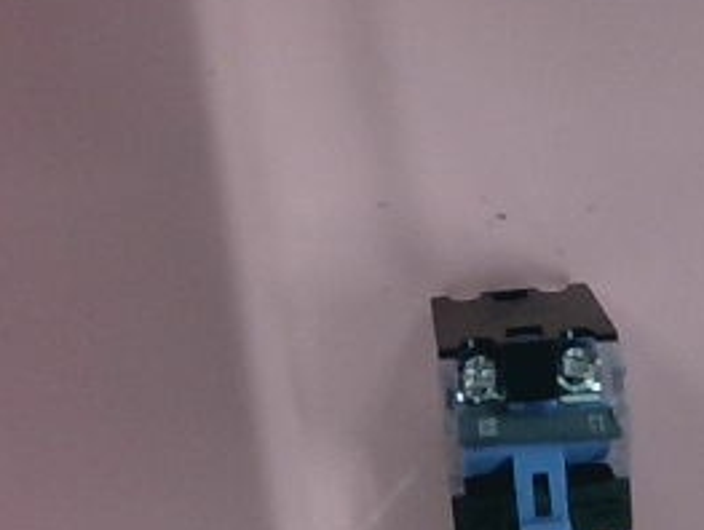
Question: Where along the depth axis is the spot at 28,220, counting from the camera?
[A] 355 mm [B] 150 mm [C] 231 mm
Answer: [C] 231 mm

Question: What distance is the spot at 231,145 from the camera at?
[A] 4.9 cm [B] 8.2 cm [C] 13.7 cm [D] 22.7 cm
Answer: [D] 22.7 cm

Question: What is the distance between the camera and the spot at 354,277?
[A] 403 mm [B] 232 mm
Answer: [B] 232 mm

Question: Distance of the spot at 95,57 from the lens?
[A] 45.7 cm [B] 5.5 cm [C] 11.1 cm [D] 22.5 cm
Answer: [D] 22.5 cm

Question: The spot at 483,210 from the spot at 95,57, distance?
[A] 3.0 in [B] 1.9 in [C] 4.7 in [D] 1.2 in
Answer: [A] 3.0 in

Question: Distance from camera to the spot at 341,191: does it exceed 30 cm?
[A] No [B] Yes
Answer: [A] No

